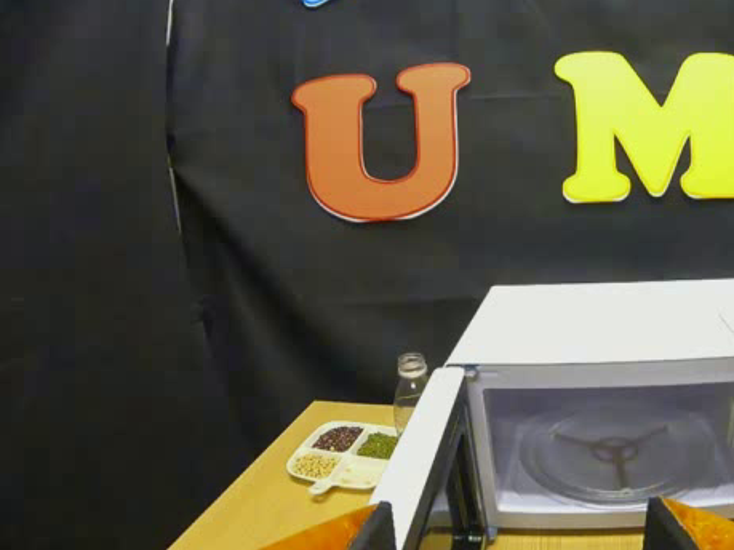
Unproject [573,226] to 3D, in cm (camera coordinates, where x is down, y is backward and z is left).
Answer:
(-9.2, -76.7, -32.7)

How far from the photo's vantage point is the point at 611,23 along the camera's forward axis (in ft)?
2.279

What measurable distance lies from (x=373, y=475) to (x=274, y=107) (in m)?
0.688

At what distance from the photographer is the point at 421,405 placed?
372 mm

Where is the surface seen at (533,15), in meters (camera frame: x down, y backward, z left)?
(-0.506, -0.733, -0.245)

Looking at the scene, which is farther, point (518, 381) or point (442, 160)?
point (442, 160)

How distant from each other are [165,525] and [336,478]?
50.7 cm

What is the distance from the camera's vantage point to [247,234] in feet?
2.940

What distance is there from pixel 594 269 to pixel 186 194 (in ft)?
2.415

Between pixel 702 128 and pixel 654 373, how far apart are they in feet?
1.901

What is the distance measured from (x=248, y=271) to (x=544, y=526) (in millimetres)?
686

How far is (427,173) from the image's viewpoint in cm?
82.2

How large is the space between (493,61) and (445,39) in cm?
9.6

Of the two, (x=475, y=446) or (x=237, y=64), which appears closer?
(x=475, y=446)

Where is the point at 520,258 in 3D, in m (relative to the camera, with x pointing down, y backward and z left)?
(-0.032, -0.797, -0.246)

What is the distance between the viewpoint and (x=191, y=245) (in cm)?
91.1

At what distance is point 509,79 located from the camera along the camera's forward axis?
30.18 inches

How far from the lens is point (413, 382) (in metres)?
0.522

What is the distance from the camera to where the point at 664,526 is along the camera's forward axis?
10.6 centimetres

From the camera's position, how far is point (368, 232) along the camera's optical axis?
0.858 meters

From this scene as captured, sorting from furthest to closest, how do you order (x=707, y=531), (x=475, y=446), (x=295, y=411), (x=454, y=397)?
(x=295, y=411) → (x=475, y=446) → (x=454, y=397) → (x=707, y=531)

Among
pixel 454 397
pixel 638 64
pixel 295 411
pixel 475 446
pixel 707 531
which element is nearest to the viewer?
pixel 707 531

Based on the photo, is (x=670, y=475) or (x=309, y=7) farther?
(x=309, y=7)
